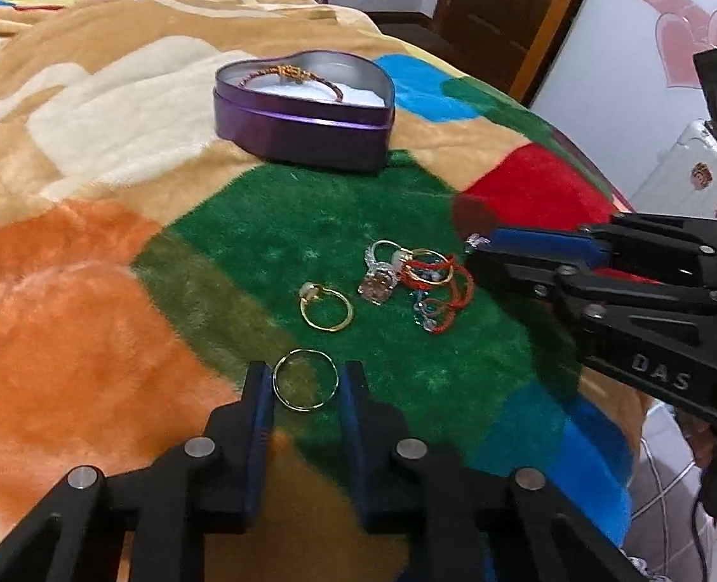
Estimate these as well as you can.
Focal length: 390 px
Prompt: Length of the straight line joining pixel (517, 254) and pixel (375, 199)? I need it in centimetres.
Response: 7.1

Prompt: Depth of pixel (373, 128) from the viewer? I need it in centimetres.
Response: 16.8

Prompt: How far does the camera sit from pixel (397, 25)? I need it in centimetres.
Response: 176.9

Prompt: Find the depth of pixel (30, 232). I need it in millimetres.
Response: 117

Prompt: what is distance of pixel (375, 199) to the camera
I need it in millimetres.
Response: 180

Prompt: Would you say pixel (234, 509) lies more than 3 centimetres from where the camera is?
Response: Yes.

